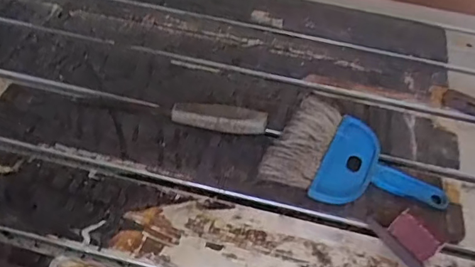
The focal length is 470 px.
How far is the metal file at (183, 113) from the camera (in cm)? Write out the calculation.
Edges: (76, 100), (265, 126)
Actual size across the line of sight ≈ 22.4 cm
Apparent size = √((265 - 76)² + (126 - 100)²) = 191 px
Distance from the camera = focal length × actual size / apparent size = 470 × 22.4 / 191 = 55.1 cm
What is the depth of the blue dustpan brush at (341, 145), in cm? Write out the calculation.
Edges: (274, 140), (447, 204)
Actual size across the line of sight ≈ 20.3 cm
Apparent size = √((447 - 274)² + (204 - 140)²) = 184 px
Distance from the camera = focal length × actual size / apparent size = 470 × 20.3 / 184 = 51.9 cm
